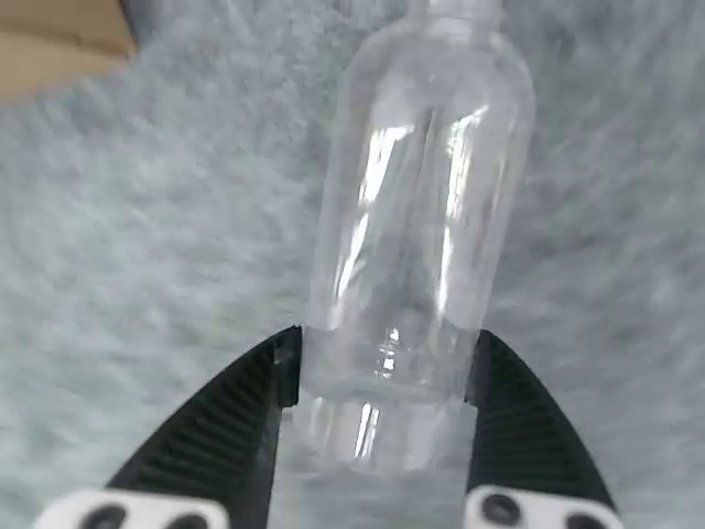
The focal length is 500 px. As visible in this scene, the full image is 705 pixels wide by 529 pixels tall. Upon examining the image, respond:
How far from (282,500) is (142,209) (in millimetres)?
108

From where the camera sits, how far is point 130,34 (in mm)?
130

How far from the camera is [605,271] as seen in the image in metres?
0.141

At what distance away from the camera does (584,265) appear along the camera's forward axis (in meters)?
0.140

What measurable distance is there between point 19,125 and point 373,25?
0.103 metres

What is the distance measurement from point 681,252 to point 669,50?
54 millimetres

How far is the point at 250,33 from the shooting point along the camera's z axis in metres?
0.128

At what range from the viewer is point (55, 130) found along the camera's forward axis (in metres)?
0.139

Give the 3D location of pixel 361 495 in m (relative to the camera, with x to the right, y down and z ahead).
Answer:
(0.000, 0.079, 0.172)

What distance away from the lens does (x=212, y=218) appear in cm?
14.3

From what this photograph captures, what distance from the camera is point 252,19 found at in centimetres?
12.7

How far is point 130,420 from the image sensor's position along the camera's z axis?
164 millimetres

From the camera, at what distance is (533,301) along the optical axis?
0.143 m

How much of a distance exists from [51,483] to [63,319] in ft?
0.212

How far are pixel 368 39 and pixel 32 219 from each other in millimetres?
110

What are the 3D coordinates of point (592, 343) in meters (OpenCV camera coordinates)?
(0.068, 0.023, 0.147)

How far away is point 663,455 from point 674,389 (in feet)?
0.075

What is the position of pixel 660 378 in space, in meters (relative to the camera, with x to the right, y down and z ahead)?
(0.091, 0.034, 0.152)
